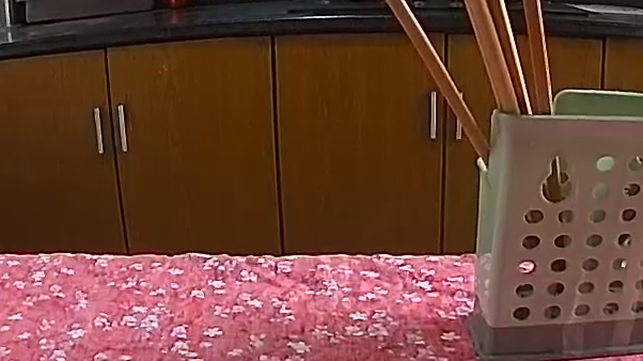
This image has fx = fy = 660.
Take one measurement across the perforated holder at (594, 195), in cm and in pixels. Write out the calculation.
Real span ≈ 15.3 cm
Edge pixels: (590, 356), (607, 92)
Apparent span = √((607 − 590)² + (356 − 92)²) = 265 px
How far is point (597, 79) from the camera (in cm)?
142.9
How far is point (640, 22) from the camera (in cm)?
143.0
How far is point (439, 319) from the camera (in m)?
0.407
